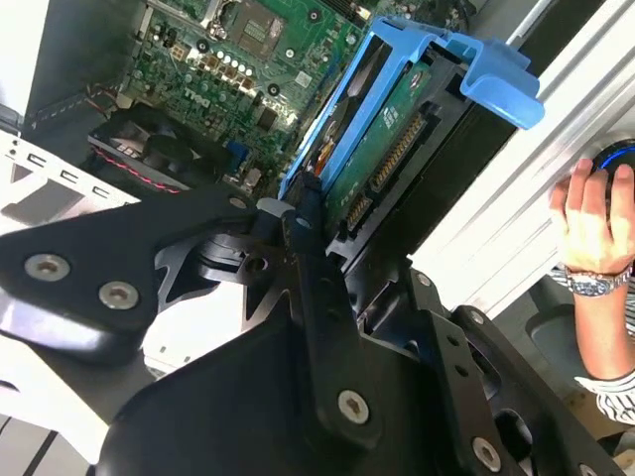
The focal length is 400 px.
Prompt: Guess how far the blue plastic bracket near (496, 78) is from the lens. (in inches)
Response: 3.8 inches

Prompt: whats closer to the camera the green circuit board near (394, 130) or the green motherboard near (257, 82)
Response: The green circuit board

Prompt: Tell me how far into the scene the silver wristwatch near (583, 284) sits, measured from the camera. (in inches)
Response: 18.9 inches

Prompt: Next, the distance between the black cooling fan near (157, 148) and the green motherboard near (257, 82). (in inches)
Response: 5.0 inches

